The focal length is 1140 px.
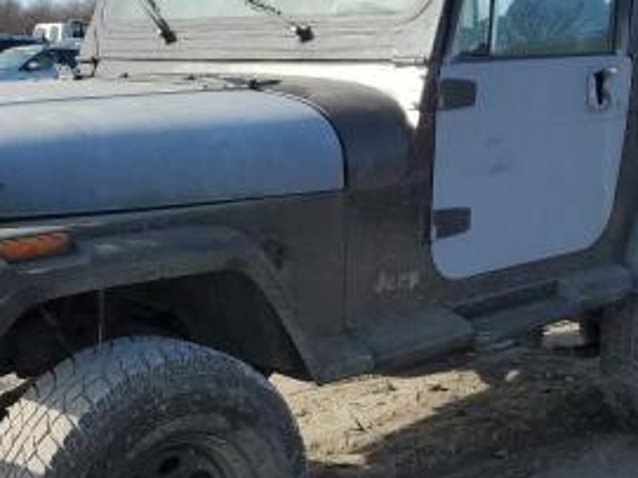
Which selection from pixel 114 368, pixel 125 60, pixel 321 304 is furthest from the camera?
pixel 125 60

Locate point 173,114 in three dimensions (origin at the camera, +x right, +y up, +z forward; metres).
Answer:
(-0.40, 0.34, 3.14)

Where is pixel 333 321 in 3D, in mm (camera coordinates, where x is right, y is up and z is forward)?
(40, -244, 3373)

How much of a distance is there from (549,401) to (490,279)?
160 cm

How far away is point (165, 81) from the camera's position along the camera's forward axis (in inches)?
150

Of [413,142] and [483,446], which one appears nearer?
[413,142]

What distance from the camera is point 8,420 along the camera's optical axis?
2626 mm

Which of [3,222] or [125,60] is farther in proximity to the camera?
[125,60]

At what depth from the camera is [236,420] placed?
113 inches

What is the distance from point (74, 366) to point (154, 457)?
31 centimetres

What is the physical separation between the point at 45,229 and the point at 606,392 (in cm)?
283

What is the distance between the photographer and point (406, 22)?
11.7ft

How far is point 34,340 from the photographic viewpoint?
9.87 feet

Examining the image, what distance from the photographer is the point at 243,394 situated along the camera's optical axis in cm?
285

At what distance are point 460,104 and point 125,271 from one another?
136cm

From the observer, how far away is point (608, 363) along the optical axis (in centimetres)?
468

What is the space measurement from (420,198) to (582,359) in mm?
2690

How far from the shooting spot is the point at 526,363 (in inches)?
232

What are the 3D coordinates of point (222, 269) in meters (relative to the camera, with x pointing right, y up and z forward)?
(-0.25, -0.08, 2.94)

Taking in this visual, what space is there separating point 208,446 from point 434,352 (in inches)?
37.3

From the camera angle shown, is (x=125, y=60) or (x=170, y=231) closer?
(x=170, y=231)

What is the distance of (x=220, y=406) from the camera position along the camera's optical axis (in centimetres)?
280

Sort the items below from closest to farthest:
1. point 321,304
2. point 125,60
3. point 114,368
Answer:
point 114,368 < point 321,304 < point 125,60
